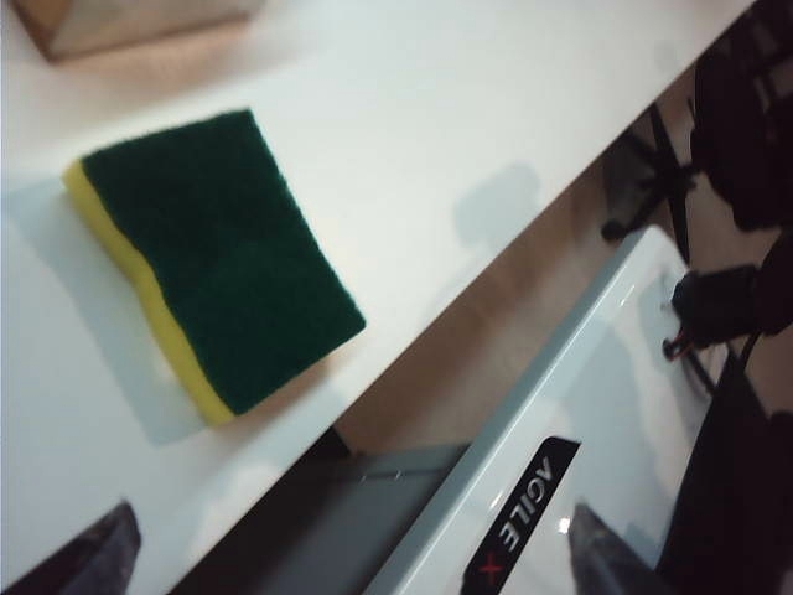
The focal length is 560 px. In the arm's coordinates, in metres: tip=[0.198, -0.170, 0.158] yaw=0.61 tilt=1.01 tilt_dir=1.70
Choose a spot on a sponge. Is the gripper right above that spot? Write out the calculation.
Sponge: pixel (191, 207)
Spot straight below the gripper: (145, 504)
Offset right in the picture ≈ -0.011 m, ignoring height (the point only appears right of the landing spot because of the viewpoint)
Offset up in the picture ≈ 0.100 m
Picture right, in the arm's axes = (cos(yaw), sin(yaw)) = (cos(0.61), sin(0.61)) = (0.820, 0.573)
Picture up, in the arm's axes = (-sin(yaw), cos(yaw)) = (-0.573, 0.820)
Move = offset right × picture right + offset up × picture up = -0.011 × (0.820, 0.573) + 0.100 × (-0.573, 0.820) = (-0.066, 0.076) m
Target = tip + move = (0.198, -0.170) + (-0.066, 0.076) = (0.132, -0.094) m
Distance to move = √((-0.066)² + 0.076²) = 0.101 m
Lined up (within 0.02 m)? 0.101 ≥ 0.02, so no
